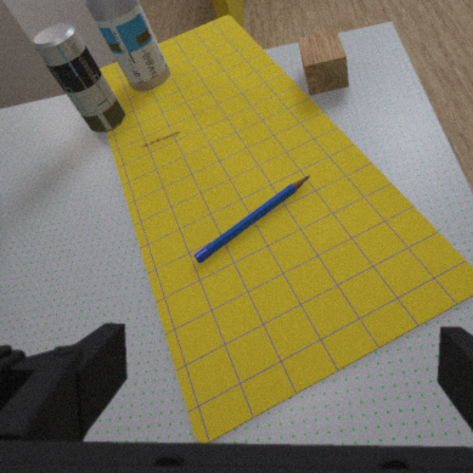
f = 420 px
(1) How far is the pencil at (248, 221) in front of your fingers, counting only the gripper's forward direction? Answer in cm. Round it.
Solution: About 30 cm, forward only.
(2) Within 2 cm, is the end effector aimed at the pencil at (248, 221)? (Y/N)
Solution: N.
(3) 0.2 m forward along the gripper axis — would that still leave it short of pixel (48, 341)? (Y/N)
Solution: Y.
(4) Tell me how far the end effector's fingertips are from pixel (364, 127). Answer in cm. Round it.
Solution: Around 40 cm, I'd say.
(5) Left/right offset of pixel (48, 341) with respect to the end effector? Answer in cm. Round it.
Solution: Close to 22 cm left.
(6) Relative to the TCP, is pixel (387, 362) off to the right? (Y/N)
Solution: Y.
